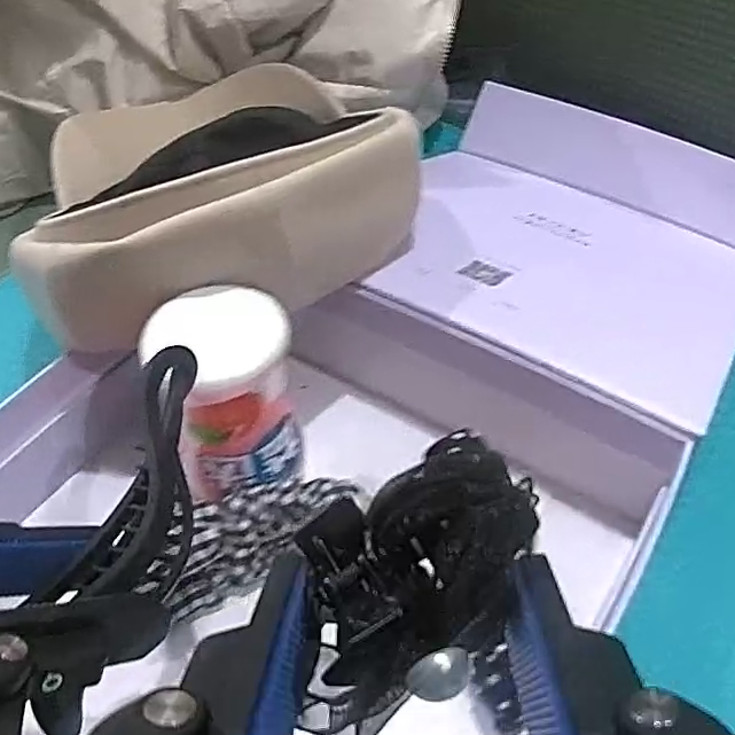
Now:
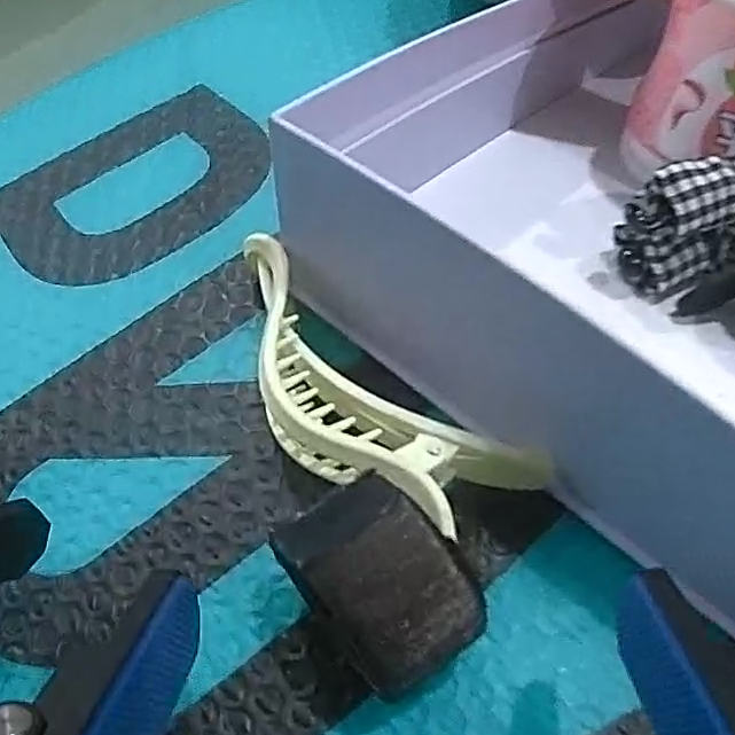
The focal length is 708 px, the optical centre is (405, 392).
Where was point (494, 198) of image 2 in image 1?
hidden
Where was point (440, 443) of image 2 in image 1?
out of view
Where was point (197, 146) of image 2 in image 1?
out of view
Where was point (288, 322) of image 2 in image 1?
out of view
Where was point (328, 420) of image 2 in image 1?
out of view
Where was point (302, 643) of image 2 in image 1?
out of view
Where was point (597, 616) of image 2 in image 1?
out of view
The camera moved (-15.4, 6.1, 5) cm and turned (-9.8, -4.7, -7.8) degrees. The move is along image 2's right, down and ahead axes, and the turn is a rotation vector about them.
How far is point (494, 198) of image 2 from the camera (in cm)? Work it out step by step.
Same point in image 1: hidden, so can't triangulate
Depth by eye ≈ 22.2 cm
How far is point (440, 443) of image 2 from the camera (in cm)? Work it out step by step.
Same point in image 1: out of view, so can't triangulate
Depth by eye ≈ 15.9 cm
